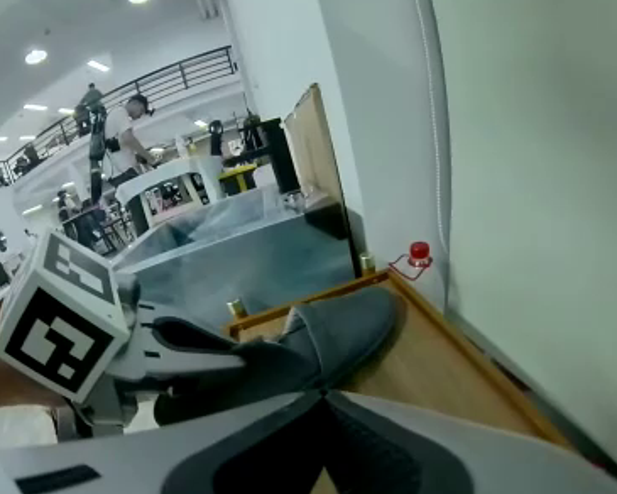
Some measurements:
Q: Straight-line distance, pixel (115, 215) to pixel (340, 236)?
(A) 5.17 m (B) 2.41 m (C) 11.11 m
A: A
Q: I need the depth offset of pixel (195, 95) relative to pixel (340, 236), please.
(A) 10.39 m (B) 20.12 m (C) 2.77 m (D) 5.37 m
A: D
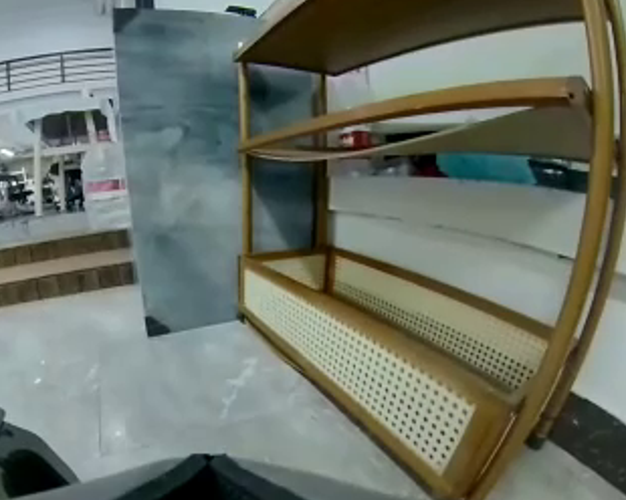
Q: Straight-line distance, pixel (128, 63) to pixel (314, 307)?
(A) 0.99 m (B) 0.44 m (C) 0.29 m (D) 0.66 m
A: D
